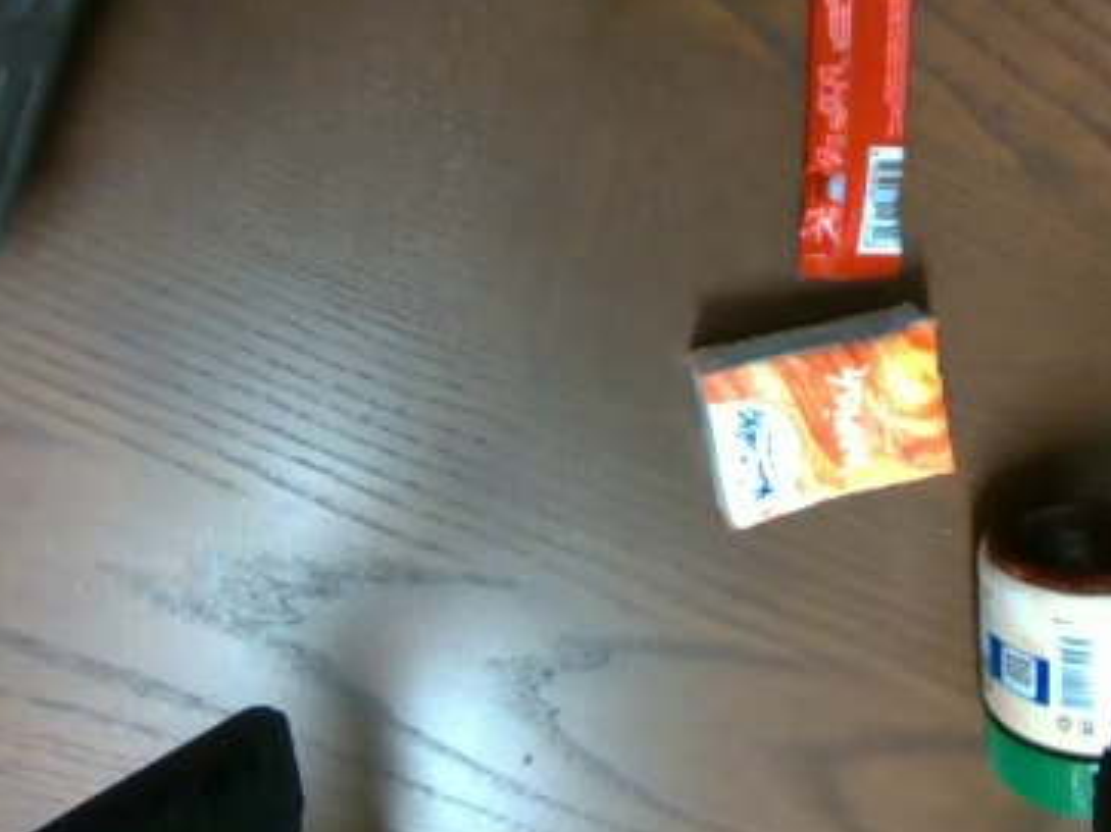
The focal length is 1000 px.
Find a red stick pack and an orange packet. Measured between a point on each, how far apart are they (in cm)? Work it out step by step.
Red stick pack: pixel (849, 227), depth ≈ 30.3 cm
Orange packet: pixel (821, 399), depth ≈ 29.3 cm
Gap in the image plane ≈ 5.3 cm
Depth gap = 30.3 - 29.3 = 1.0 cm
Straight-line distance = sqrt(gap in the image plane^2 + depth gap^2) = sqrt(5.3^2 + 1.0^2) = 5.4 cm
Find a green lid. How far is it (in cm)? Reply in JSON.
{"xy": [1054, 778], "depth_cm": 31.8}
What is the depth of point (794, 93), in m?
0.299
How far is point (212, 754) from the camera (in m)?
0.084
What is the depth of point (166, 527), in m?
0.304
